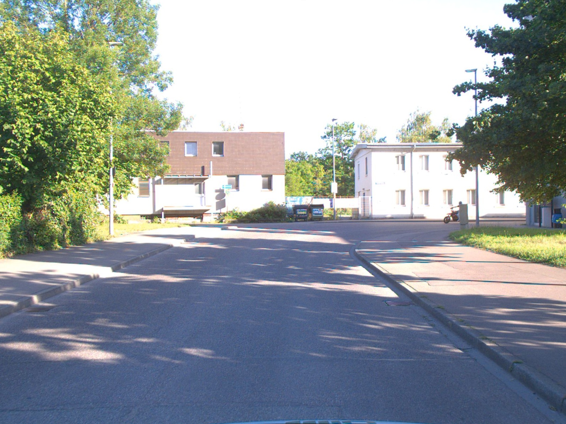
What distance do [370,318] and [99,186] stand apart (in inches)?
836

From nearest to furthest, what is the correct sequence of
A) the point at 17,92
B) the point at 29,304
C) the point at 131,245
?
1. the point at 29,304
2. the point at 17,92
3. the point at 131,245

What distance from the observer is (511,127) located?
12352 millimetres

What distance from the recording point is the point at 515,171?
13564mm

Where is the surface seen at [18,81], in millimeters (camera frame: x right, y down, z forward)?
(-8219, -3861, 17990)

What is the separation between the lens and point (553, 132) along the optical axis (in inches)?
493

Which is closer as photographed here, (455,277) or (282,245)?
(455,277)

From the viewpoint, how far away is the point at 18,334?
24.5ft

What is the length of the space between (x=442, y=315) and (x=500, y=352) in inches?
87.3

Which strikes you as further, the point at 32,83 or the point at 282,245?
the point at 282,245

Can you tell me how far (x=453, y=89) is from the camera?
13.3 m

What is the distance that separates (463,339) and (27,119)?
15714 mm

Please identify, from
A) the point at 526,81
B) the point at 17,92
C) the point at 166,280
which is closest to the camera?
the point at 526,81

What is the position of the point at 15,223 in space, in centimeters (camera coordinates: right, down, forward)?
(-804, 34, 1744)

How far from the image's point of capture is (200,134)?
163ft

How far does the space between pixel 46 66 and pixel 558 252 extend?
52.0 ft

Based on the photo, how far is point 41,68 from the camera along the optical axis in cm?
1821

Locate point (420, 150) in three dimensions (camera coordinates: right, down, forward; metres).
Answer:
(12.59, -5.41, 52.09)

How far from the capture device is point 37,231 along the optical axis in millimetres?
19245

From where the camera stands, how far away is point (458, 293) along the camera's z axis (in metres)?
9.28

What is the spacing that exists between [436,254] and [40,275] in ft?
32.6

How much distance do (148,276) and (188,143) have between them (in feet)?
125

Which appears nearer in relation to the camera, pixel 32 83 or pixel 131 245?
pixel 32 83
